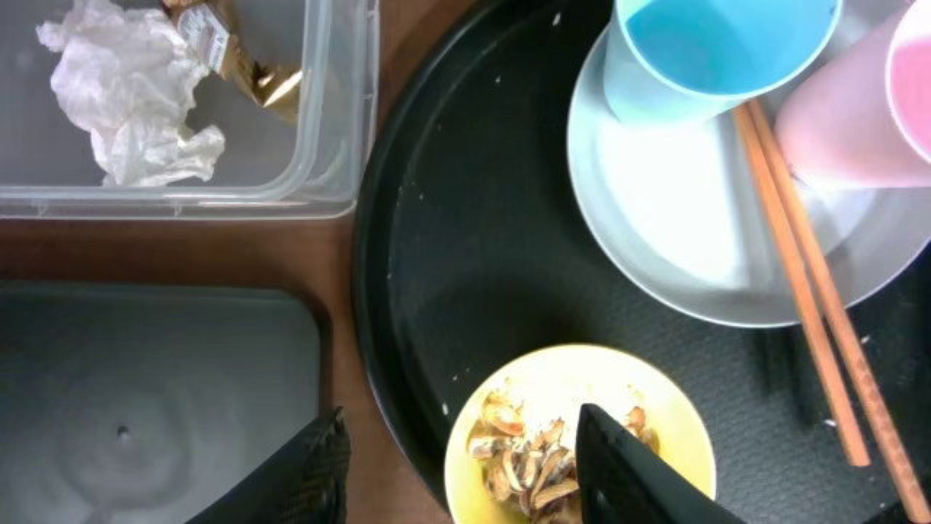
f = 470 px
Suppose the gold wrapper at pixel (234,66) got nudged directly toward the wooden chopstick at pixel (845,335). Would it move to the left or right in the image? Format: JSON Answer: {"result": "right"}
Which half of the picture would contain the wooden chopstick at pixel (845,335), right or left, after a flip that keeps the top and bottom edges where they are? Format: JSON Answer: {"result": "left"}
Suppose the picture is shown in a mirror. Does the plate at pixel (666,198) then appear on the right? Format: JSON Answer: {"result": "no"}
